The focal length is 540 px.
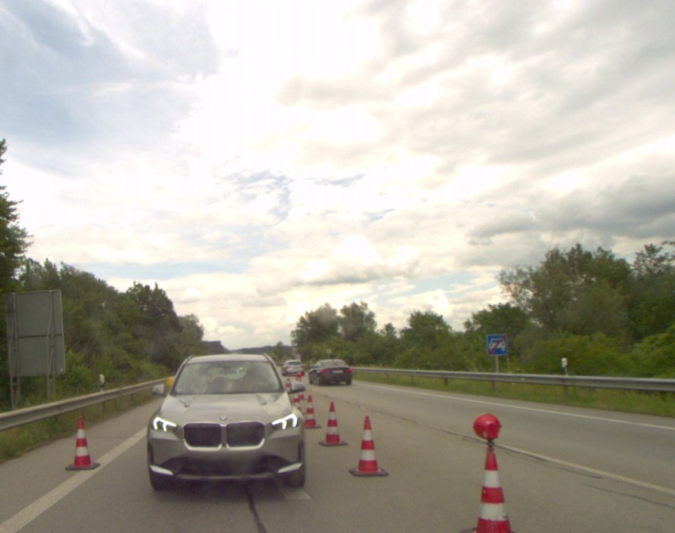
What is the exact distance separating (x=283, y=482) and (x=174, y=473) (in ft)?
3.78

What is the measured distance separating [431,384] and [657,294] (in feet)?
152

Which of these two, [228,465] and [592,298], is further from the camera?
[592,298]

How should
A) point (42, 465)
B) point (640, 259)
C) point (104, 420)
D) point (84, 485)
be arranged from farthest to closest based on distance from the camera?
point (640, 259) > point (104, 420) > point (42, 465) > point (84, 485)

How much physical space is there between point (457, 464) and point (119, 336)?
3587 centimetres

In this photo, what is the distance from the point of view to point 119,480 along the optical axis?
22.4 ft

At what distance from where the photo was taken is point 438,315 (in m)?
70.1

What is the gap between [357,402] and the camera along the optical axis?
764 inches

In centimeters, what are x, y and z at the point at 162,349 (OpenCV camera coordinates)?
(-1572, 721, 4580)

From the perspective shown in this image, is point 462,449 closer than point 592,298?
Yes

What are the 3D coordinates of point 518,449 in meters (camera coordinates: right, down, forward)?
(2.95, 3.14, 9.68)

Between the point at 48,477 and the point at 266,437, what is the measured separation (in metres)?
4.02

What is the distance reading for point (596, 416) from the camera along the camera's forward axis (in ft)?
46.8

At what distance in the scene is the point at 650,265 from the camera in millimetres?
73174

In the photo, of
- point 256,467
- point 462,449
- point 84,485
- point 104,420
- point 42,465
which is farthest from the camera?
point 104,420

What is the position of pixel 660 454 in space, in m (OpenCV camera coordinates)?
(4.80, 2.97, 9.23)

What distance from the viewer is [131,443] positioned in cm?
1012

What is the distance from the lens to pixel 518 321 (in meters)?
51.2

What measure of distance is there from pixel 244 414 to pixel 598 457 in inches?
234

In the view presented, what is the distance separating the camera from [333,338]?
78748 mm

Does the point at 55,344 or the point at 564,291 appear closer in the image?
the point at 55,344

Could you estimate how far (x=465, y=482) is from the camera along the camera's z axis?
7.19 m

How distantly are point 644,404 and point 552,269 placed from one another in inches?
1433
